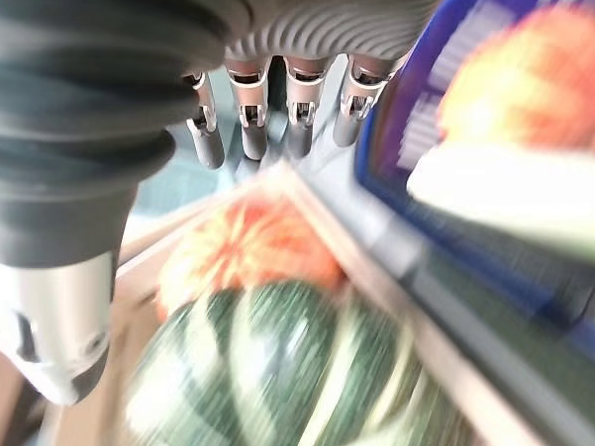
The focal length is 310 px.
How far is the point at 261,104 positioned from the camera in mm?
143

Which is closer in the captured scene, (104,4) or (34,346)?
(104,4)

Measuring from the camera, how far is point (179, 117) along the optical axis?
0.059 m

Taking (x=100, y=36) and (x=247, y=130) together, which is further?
(x=247, y=130)

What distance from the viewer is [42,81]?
0.039m

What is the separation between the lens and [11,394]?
352 millimetres

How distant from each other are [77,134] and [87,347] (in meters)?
0.051

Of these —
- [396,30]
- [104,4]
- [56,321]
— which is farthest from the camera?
[396,30]

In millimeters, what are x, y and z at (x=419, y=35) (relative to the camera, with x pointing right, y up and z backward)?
(33, 51, -89)

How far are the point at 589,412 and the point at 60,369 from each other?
31.2cm

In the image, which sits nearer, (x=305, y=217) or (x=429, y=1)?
(x=429, y=1)

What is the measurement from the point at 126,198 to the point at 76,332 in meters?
0.032

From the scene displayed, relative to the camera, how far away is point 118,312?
0.520 metres

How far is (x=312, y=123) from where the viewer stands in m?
0.162

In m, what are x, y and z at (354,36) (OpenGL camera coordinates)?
(0.014, 0.046, -0.079)

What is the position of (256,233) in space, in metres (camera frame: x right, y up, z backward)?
(-0.059, -0.015, -0.442)

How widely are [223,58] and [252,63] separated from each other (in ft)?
0.171

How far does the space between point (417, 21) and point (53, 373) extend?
0.388 feet

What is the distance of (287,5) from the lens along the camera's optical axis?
0.062 m

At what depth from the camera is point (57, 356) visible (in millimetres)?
64

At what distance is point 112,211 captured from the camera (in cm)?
5.9

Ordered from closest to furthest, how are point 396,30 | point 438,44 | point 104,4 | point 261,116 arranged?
point 104,4 → point 396,30 → point 261,116 → point 438,44

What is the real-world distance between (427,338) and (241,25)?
0.265 metres
